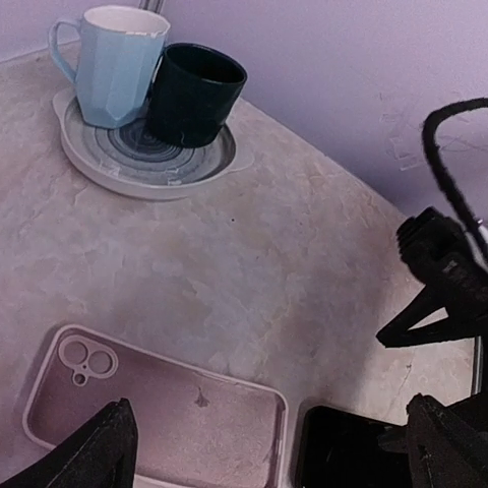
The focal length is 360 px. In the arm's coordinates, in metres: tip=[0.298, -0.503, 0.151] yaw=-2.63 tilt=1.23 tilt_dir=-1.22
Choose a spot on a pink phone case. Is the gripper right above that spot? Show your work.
Pink phone case: pixel (210, 429)
Going straight down, the gripper lands at: (177, 467)
Error right in the image: about 0.020 m
Error up in the image: about 0.029 m
Image right, in the arm's axes = (cos(yaw), sin(yaw)) = (cos(-2.63), sin(-2.63)) = (-0.872, -0.490)
Image up, in the arm's axes = (-sin(yaw), cos(yaw)) = (0.490, -0.872)
Move = error right * image right + error up * image up = 0.020 * (-0.872, -0.490) + 0.029 * (0.490, -0.872) = (-0.003, -0.035) m
New position = tip + move = (0.298, -0.503) + (-0.003, -0.035) = (0.295, -0.538) m
Length of the move = sqrt((-0.003)^2 + (-0.035)^2) = 0.035 m
Lined up (within 0.02 m)? 0.035 >= 0.02, so no
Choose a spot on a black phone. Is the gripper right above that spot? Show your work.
Black phone: pixel (340, 454)
Going straight down, the gripper lands at: (177, 467)
Error right in the image: about 0.119 m
Error up in the image: about 0.016 m
Image right, in the arm's axes = (cos(yaw), sin(yaw)) = (cos(-2.63), sin(-2.63)) = (-0.872, -0.490)
Image up, in the arm's axes = (-sin(yaw), cos(yaw)) = (0.490, -0.872)
Move = error right * image right + error up * image up = 0.119 * (-0.872, -0.490) + 0.016 * (0.490, -0.872) = (-0.096, -0.072) m
New position = tip + move = (0.298, -0.503) + (-0.096, -0.072) = (0.202, -0.575) m
Length of the move = sqrt((-0.096)^2 + (-0.072)^2) = 0.120 m
Lined up (within 0.02 m)? 0.120 >= 0.02, so no
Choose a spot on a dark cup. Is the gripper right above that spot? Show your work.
Dark cup: pixel (197, 86)
Going straight down, the gripper lands at: (177, 467)
Error right in the image: about -0.047 m (as if seen from straight overhead; perspective puts the point's pixel right of the landing spot)
Error up in the image: about 0.281 m
Image right, in the arm's axes = (cos(yaw), sin(yaw)) = (cos(-2.63), sin(-2.63)) = (-0.872, -0.490)
Image up, in the arm's axes = (-sin(yaw), cos(yaw)) = (0.490, -0.872)
Move = error right * image right + error up * image up = -0.047 * (-0.872, -0.490) + 0.281 * (0.490, -0.872) = (0.179, -0.222) m
New position = tip + move = (0.298, -0.503) + (0.179, -0.222) = (0.477, -0.725) m
Length of the move = sqrt(0.179^2 + (-0.222)^2) = 0.285 m
Lined up (within 0.02 m)? 0.285 >= 0.02, so no
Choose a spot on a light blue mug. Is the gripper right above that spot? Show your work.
Light blue mug: pixel (123, 38)
Going straight down, the gripper lands at: (177, 467)
Error right in the image: about -0.120 m
Error up in the image: about 0.266 m
Image right, in the arm's axes = (cos(yaw), sin(yaw)) = (cos(-2.63), sin(-2.63)) = (-0.872, -0.490)
Image up, in the arm's axes = (-sin(yaw), cos(yaw)) = (0.490, -0.872)
Move = error right * image right + error up * image up = -0.120 * (-0.872, -0.490) + 0.266 * (0.490, -0.872) = (0.235, -0.173) m
New position = tip + move = (0.298, -0.503) + (0.235, -0.173) = (0.533, -0.676) m
Length of the move = sqrt(0.235^2 + (-0.173)^2) = 0.292 m
Lined up (within 0.02 m)? 0.292 >= 0.02, so no
